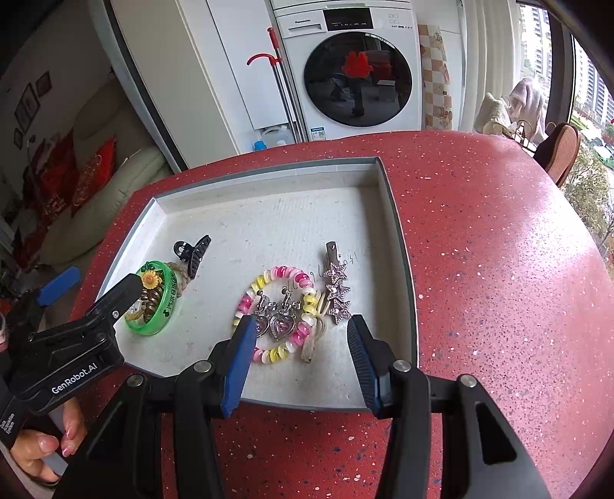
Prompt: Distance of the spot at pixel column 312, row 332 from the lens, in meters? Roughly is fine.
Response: 0.14 m

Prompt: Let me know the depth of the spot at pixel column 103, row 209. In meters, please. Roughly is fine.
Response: 0.65 m

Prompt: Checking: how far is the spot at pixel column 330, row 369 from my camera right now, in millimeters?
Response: 137 mm

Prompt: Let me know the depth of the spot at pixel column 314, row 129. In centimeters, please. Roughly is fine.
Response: 102 cm

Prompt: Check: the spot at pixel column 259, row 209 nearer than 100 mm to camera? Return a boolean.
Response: false

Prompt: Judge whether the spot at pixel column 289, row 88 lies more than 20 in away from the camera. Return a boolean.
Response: true

